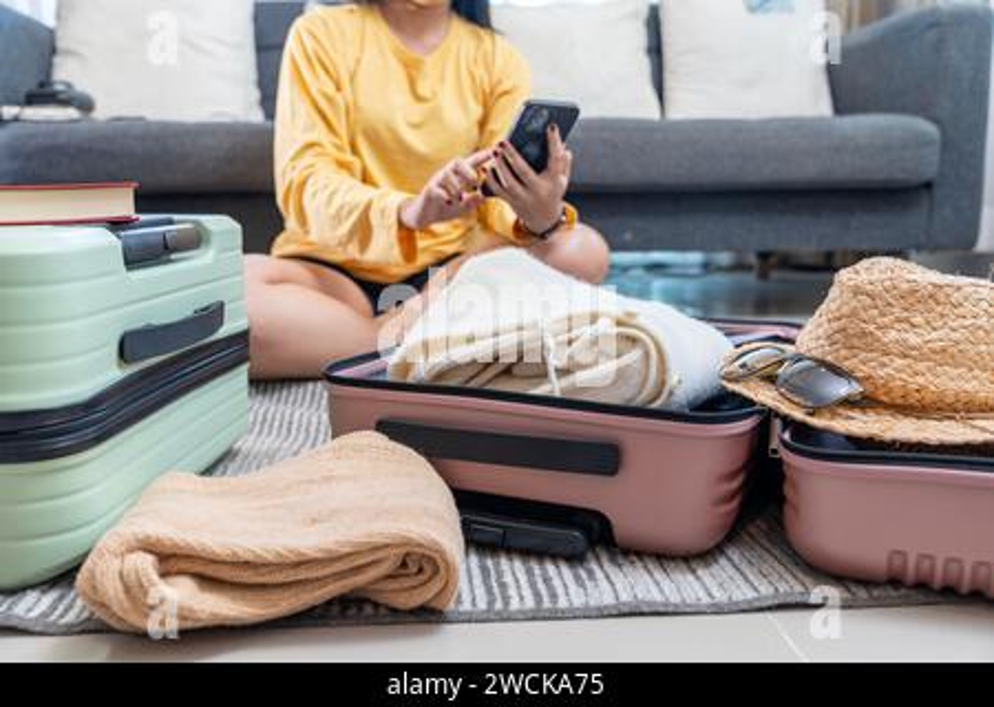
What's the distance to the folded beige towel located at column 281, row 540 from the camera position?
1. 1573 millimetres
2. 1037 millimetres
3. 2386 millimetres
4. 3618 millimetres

2.

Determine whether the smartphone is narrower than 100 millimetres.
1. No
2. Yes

2.

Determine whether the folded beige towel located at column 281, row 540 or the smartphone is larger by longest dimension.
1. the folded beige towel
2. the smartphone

1.

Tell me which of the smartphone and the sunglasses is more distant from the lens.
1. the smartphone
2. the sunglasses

1.

